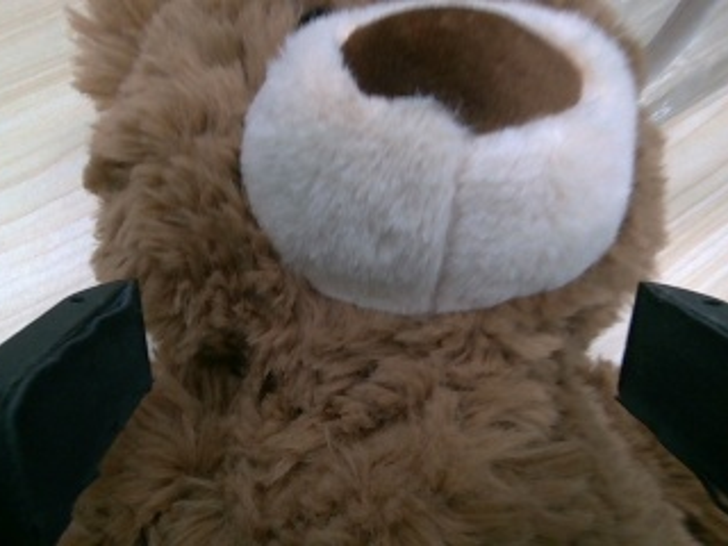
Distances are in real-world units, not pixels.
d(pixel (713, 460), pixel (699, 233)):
16.7 centimeters
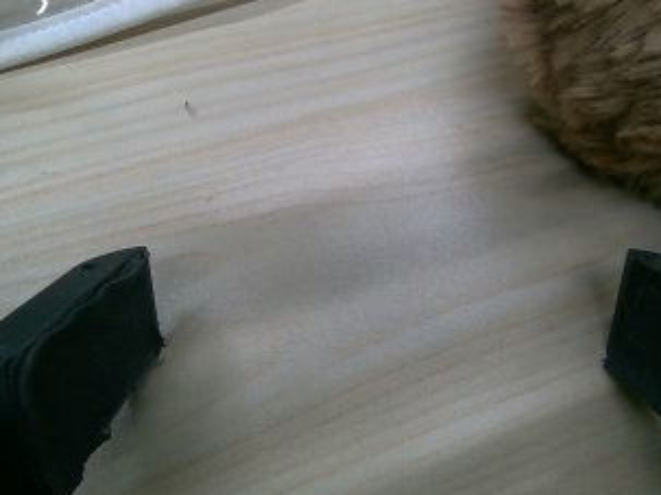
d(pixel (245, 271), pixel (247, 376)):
2.3 centimeters
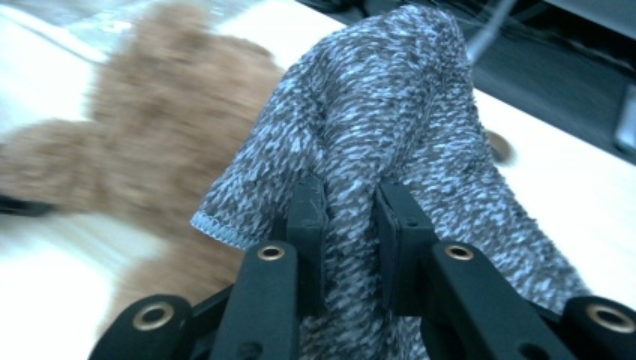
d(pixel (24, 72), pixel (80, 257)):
21.0 centimeters
